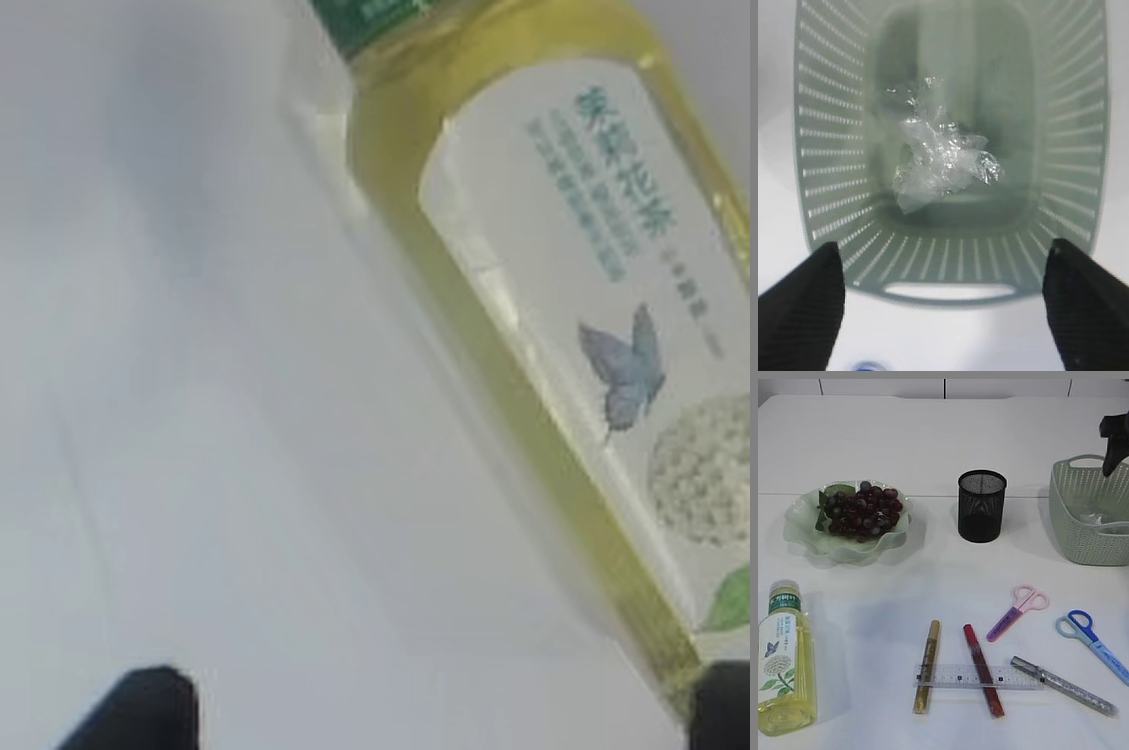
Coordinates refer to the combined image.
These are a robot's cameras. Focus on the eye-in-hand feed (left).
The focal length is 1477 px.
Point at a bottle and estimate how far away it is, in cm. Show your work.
Location: (610, 281)
Edges: (421, 279), (697, 119)
Size in the image = sqrt((697 - 421)^2 + (279 - 119)^2) = 319 px
True size ≈ 5.6 cm
Distance = focal length * true size / size in the image = 1477 * 5.6 / 319 = 25.9 cm
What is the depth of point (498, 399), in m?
0.271
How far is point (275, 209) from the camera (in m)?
0.313
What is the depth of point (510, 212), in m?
0.254
